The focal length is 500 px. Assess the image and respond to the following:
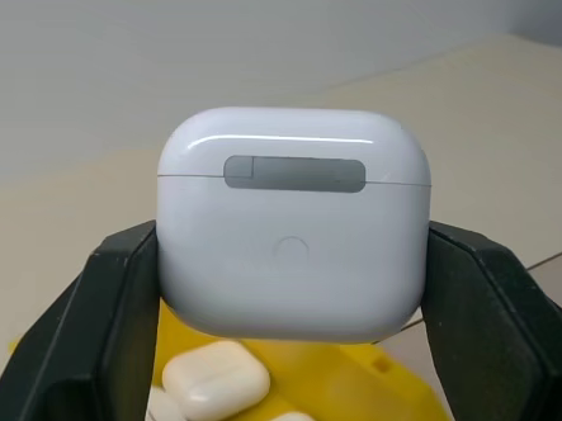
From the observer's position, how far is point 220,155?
88mm

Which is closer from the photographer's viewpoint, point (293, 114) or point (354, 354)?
point (293, 114)

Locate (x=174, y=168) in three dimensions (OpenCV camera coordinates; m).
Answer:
(-0.019, -0.008, 0.088)

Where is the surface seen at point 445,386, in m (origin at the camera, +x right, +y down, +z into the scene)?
(0.027, 0.029, 0.085)

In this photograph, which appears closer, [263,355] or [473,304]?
[473,304]

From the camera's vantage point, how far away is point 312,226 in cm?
8.8

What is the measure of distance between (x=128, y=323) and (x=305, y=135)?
4.4 centimetres

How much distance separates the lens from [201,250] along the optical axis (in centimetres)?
8.7

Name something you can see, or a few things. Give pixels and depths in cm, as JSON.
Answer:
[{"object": "white case", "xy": [293, 223], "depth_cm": 8.8}, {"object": "bin", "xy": [373, 395], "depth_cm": 19.2}]

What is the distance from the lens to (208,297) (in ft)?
0.29

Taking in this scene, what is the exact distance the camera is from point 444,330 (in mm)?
87

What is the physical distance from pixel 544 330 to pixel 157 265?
2.44 inches

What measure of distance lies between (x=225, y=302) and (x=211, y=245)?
0.034ft

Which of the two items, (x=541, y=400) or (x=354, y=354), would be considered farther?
(x=354, y=354)

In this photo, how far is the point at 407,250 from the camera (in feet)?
0.29

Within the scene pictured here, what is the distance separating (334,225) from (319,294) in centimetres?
1.2

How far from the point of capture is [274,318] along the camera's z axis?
8.9cm

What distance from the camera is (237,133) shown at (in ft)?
0.29
